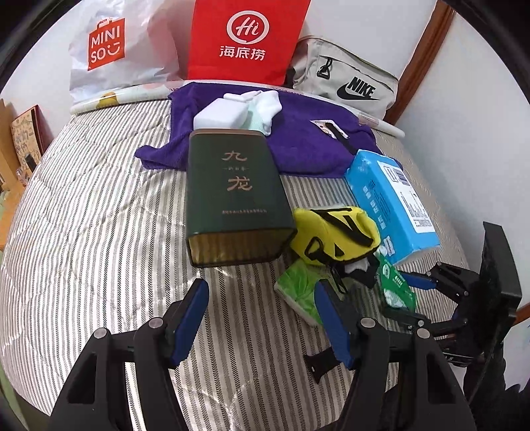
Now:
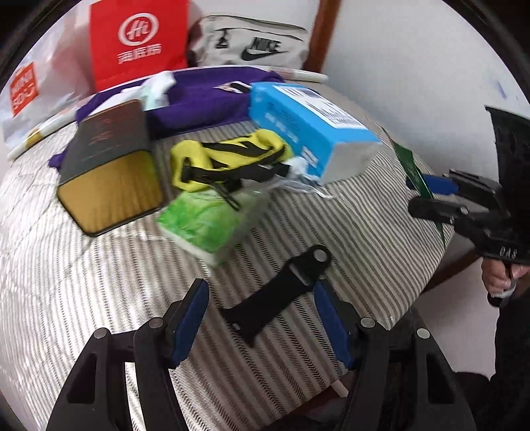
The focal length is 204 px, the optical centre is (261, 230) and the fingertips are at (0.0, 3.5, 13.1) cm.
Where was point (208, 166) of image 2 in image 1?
[333, 254]
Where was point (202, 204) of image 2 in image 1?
[315, 277]
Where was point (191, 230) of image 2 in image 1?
[309, 302]
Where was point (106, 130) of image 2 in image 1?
[241, 174]
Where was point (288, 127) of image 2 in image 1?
[380, 211]
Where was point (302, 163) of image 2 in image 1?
[384, 253]
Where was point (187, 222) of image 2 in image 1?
[305, 292]
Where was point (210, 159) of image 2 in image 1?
[333, 244]
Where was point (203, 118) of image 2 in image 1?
[309, 168]
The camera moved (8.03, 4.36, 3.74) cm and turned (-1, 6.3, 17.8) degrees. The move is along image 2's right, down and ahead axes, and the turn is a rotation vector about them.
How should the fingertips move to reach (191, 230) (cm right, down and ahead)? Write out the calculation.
Same point in image 1: (309, 302)
Lens distortion: small
Without the rotation = (309, 302) rotated by (1, -6.3, -17.8) degrees = (304, 282)
Shift in x = 304 − 191 = 113 px
Pixels from centre = 304 − 261 = 43 px
Depth = (focal length × move right − pixels from centre × move ahead) / shift = (204 × 8.03 − 43 × 3.74) / 113 = (1638.12 − 160.82) / 113 = 1477.3 / 113 = 13.1 cm
Right of the camera ≈ -4.7 cm
Down from the camera ≈ 0.0 cm
Offset = (right, down, depth) − fingertips = (-4.7, 0.0, 13.1) − (0.0, 3.5, 13.1) = (-4.7, -3.5, 0.0) cm
Would the fingertips close on that exact spot? no
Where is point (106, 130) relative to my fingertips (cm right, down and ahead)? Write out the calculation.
Same point in image 1: (241, 174)
Lens distortion: too large to triangulate
Depth by eye ≈ 11.4 cm
Right of the camera ≈ -12.5 cm
Down from the camera ≈ -8.1 cm
Offset = (right, down, depth) − fingertips = (-12.5, -8.1, 11.4) − (0.0, 3.5, 13.1) = (-12.5, -11.6, -1.7) cm
Would the fingertips close on that exact spot? no
